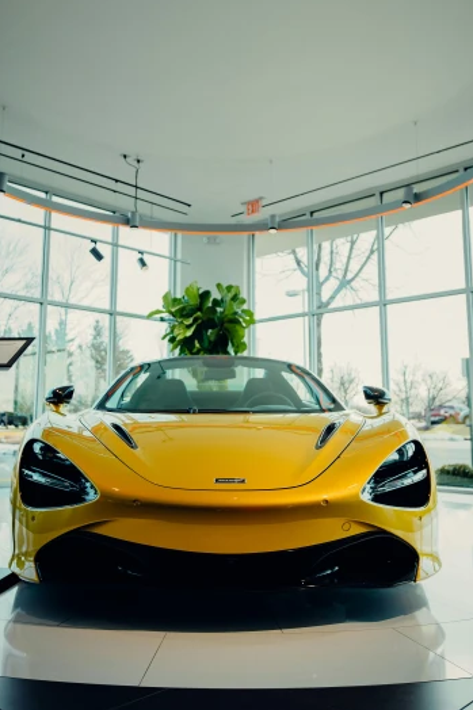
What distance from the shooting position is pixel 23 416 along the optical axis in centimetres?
855

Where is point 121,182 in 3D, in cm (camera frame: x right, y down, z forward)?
(-164, -247, 857)

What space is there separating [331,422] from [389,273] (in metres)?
6.89

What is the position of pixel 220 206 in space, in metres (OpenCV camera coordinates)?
(-0.26, -2.38, 9.70)

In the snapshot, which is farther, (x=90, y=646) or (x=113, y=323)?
(x=113, y=323)

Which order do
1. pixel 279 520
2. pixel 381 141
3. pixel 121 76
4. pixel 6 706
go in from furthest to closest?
pixel 381 141, pixel 121 76, pixel 279 520, pixel 6 706

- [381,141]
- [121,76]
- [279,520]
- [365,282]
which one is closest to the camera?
[279,520]

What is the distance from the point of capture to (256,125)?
266 inches

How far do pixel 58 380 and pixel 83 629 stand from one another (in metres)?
7.28

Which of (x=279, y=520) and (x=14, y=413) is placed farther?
(x=14, y=413)

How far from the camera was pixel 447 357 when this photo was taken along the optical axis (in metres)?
8.25

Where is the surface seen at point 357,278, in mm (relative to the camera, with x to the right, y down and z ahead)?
(1862, -1196, 9476)

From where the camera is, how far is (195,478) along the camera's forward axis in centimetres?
201

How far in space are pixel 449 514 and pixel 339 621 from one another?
3.52 meters

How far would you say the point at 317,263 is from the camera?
10.0 m

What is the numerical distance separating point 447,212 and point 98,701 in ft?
26.4

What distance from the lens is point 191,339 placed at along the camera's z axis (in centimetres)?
948

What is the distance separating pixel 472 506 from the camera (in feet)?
20.2

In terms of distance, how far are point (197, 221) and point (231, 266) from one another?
1.01m

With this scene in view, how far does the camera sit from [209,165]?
7.97 metres

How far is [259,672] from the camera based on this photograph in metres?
1.78

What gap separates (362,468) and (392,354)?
7.02 meters

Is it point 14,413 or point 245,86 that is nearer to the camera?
point 245,86
